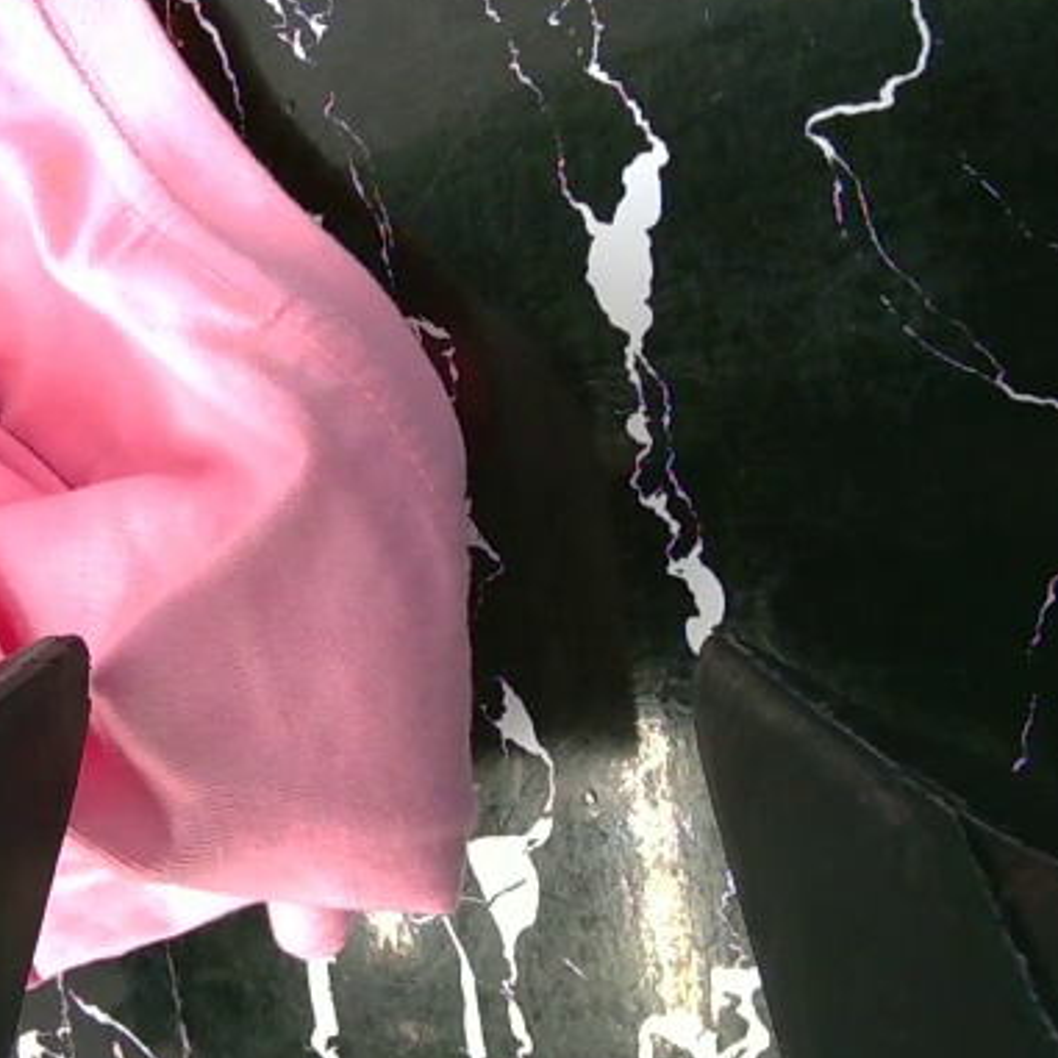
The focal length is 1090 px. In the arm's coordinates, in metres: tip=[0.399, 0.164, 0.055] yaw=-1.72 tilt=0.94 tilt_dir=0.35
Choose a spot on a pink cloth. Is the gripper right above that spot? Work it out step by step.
Pink cloth: pixel (84, 390)
Where the gripper would land: (411, 659)
Error right in the image ≈ -0.066 m
Error up in the image ≈ 0.040 m
Image right, in the arm's axes = (cos(yaw), sin(yaw)) = (cos(-1.72), sin(-1.72)) = (-0.149, -0.989)
Image up, in the arm's axes = (-sin(yaw), cos(yaw)) = (0.989, -0.149)
Move = error right × image right + error up × image up = -0.066 × (-0.149, -0.989) + 0.040 × (0.989, -0.149) = (0.049, 0.059) m
New position = tip + move = (0.399, 0.164) + (0.049, 0.059) = (0.448, 0.223) m
Distance to move = √(0.049² + 0.059²) = 0.077 m
Lined up (within 0.02 m)? 0.077 ≥ 0.02, so no
